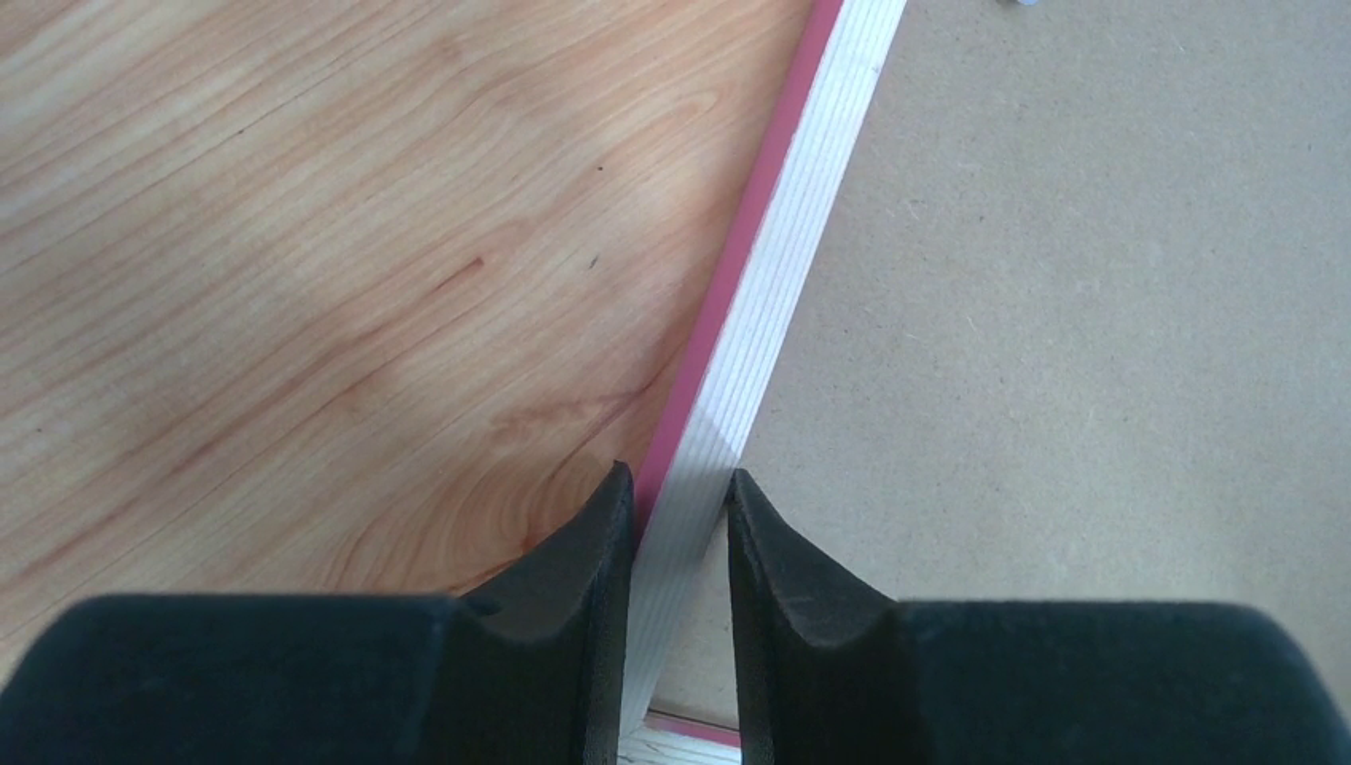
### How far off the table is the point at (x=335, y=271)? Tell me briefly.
Its height is 0.0in.

